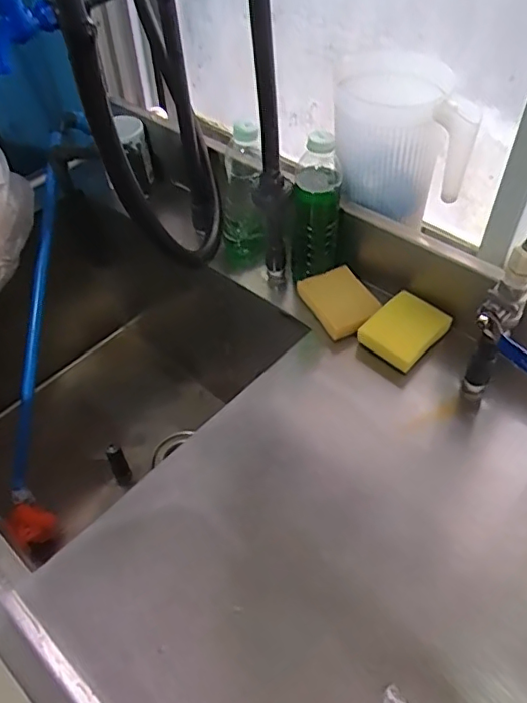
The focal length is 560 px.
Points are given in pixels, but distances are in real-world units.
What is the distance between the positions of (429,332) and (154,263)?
0.675 meters

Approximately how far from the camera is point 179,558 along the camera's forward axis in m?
0.546

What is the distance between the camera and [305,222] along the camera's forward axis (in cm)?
72.7

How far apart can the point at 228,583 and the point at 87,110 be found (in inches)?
17.37

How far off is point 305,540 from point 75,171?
78.7cm

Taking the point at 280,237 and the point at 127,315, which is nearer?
the point at 280,237

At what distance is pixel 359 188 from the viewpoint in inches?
29.01

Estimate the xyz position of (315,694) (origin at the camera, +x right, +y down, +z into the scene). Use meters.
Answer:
(0.043, 0.287, 0.469)

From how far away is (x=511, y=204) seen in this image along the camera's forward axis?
0.670 meters

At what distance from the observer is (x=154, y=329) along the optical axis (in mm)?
1240

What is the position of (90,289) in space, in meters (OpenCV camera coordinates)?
(-0.360, -0.128, 1.166)

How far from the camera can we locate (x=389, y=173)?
72.0cm

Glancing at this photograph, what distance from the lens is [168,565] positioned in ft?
1.780

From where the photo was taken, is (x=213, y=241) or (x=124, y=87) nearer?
(x=213, y=241)

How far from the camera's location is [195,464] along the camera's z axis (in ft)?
2.000

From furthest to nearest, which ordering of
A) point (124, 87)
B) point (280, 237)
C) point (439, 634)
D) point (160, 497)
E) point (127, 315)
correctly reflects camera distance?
point (127, 315), point (124, 87), point (280, 237), point (160, 497), point (439, 634)

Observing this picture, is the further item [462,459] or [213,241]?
[213,241]

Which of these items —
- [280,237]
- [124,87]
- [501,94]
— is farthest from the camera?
[124,87]

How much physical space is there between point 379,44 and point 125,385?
78.3cm

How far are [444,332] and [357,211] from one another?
19.7cm

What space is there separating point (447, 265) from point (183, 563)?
47.2 centimetres

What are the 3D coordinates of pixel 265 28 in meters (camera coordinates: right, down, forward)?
(0.001, -0.316, 0.547)

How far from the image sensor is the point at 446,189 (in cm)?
68.7
